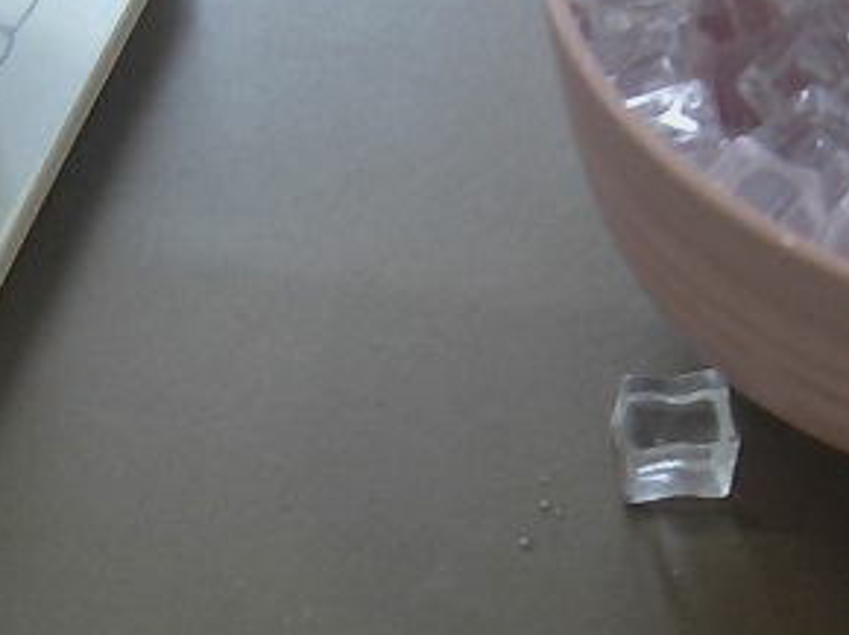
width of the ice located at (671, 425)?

approx. 1.1 inches

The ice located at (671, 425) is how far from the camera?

approx. 12.2 inches

